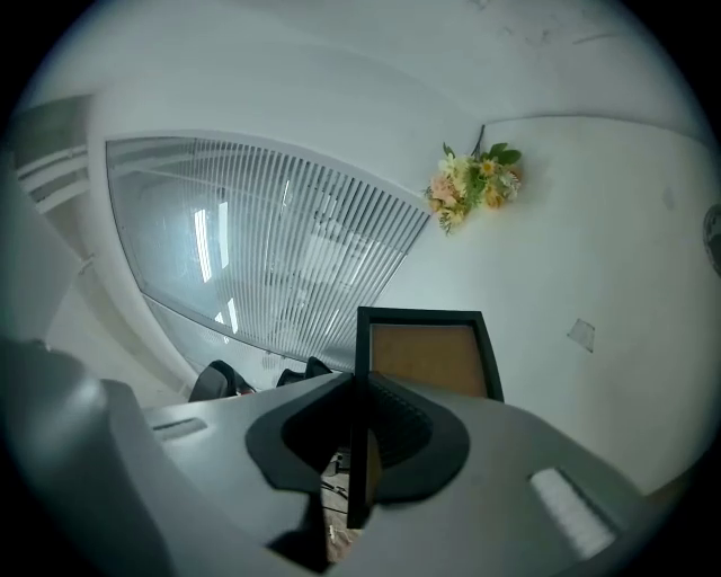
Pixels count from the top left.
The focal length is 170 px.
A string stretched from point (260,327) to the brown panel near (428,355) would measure 105.6 cm.
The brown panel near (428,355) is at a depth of 11.7 cm.
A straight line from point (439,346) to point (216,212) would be 80.2 cm long.
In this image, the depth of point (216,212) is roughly 51.2 cm.
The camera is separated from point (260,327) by 92.8 cm.
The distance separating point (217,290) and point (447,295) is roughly 103.6 cm.
